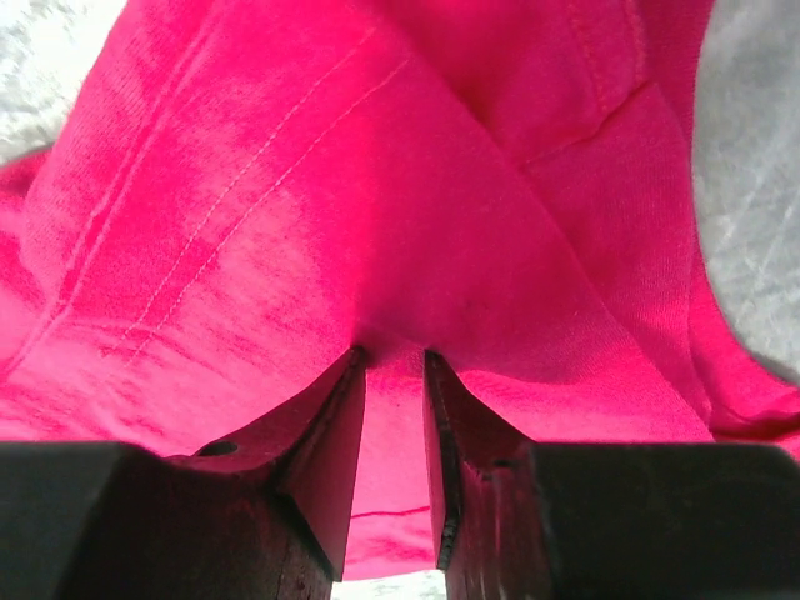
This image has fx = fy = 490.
> Looking at the gripper, is the bright crimson-red cloth t-shirt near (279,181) off to its left or its right?
That's left.
